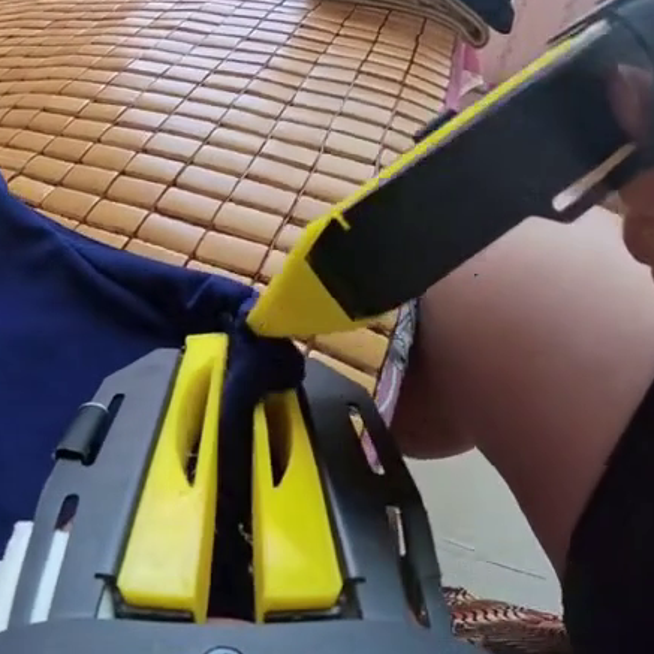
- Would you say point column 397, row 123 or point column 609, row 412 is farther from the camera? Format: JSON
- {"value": "point column 397, row 123"}
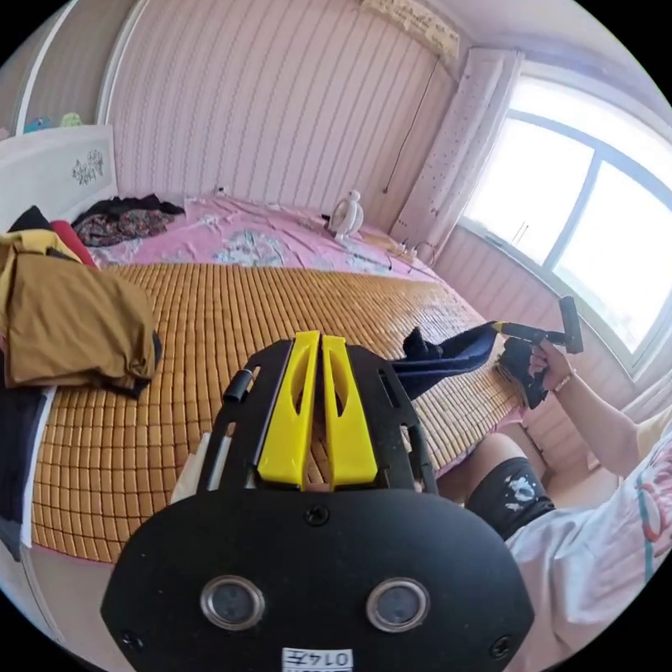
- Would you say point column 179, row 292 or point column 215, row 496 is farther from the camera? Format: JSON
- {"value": "point column 179, row 292"}
